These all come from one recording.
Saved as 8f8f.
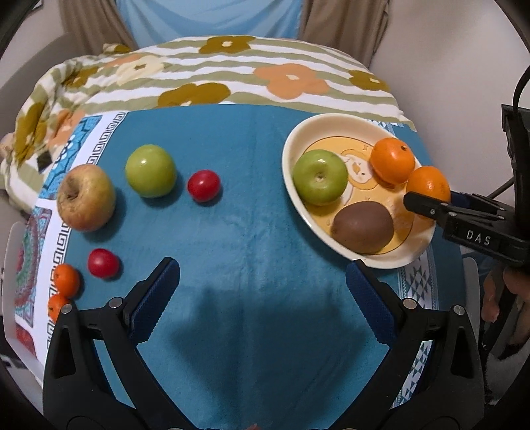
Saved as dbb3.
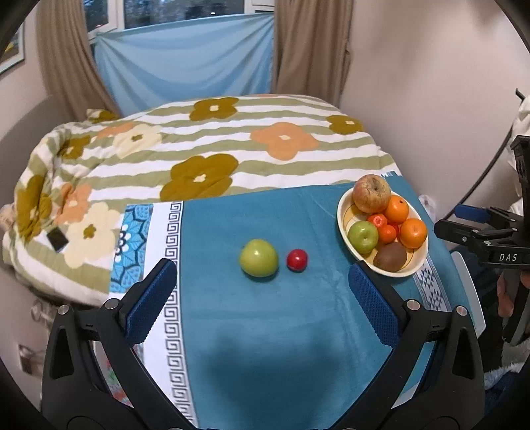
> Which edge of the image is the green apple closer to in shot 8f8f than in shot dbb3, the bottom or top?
top
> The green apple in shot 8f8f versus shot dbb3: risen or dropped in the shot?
risen
